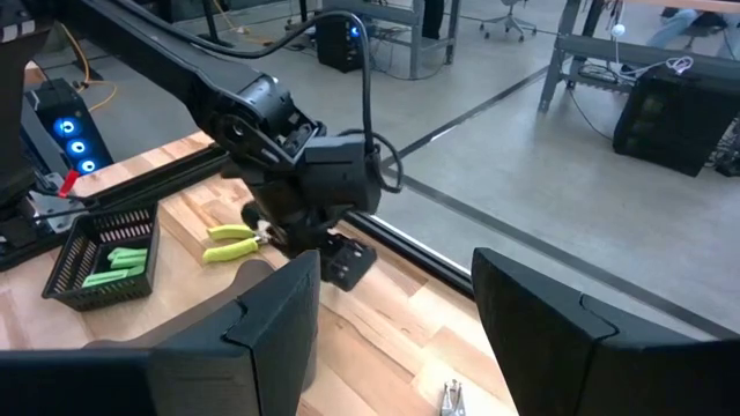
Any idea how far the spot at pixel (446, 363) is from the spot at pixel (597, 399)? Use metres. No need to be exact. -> 0.4
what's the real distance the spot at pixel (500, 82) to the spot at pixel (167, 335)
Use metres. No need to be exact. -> 3.3
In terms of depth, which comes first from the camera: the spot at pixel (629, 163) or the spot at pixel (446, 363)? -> spot at pixel (446, 363)
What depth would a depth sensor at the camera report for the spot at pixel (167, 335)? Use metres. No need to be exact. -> 0.4
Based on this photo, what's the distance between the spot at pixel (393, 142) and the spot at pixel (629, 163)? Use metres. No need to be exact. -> 1.4
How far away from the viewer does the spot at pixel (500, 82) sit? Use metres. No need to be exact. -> 3.2
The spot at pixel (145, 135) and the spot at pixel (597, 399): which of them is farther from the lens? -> spot at pixel (145, 135)
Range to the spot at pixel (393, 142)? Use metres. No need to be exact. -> 2.5
